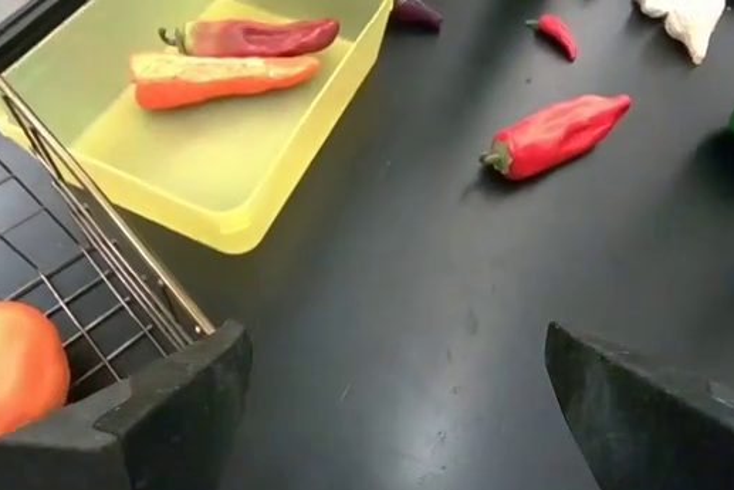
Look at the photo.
Based on the image, is the dark red pepper at <560, 132> more than 2 centimeters across? Answer in JSON.

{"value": true}

The carrot at <178, 80>: which way does the dark red pepper at <560, 132> have to move to get there, right or left? Answer in JSON.

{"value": "left"}

The camera is staying still. Which way should the chili at <550, 26> move so it's centred from side to side in the photo? Answer in JSON.

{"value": "left"}

From the viewpoint of the camera, is the tray at <200, 168> to the right or left of the chili at <550, 26>? Answer in JSON.

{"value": "left"}

To get to the chili at <550, 26>, what vertical direction in the photo does the tray at <200, 168> need to move in? Answer in JSON.

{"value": "up"}

